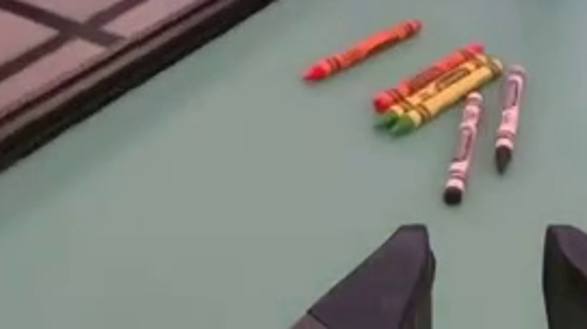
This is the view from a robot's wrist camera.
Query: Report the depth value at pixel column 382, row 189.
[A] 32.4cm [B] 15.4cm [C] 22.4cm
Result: A
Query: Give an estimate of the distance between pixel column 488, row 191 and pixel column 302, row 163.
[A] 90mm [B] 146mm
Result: A
